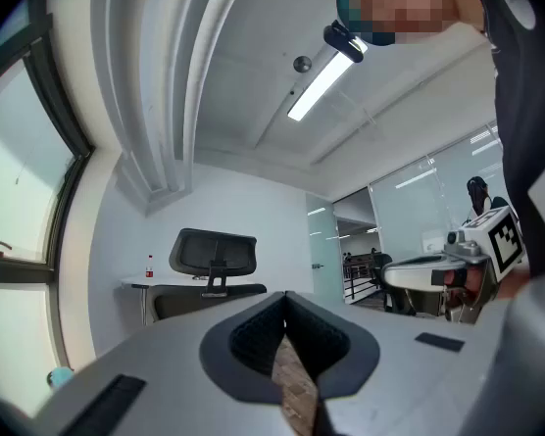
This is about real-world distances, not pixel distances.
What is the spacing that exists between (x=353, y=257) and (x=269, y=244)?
250.9 cm

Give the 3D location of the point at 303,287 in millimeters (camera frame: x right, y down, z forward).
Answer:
(493, 1129, 2221)

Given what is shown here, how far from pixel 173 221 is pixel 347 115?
10.547ft

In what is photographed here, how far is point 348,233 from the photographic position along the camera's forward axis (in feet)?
11.694

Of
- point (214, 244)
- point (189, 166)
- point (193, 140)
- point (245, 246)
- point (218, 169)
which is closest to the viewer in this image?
point (214, 244)

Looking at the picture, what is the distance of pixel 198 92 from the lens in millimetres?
709

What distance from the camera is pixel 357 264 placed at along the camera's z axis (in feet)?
10.818

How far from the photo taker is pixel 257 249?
6.850 ft

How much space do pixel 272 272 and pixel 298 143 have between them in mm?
2553

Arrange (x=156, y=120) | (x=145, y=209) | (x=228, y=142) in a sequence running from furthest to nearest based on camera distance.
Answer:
(x=228, y=142), (x=145, y=209), (x=156, y=120)

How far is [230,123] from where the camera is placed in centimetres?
225.9

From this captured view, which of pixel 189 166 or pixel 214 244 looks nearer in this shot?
pixel 214 244

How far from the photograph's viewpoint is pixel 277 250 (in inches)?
88.21

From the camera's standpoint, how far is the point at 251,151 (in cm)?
274.2

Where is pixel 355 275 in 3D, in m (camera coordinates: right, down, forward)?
(2.410, 1.696, 3.785)

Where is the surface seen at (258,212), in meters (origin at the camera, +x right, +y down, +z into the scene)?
(-0.222, -0.093, 2.299)

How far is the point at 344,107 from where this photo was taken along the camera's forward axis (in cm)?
201.0

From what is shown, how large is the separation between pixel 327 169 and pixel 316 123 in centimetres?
123.9

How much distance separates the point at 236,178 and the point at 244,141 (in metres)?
0.897

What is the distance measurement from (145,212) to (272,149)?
2559mm

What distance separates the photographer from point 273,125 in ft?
8.038

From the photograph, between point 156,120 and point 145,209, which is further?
point 145,209
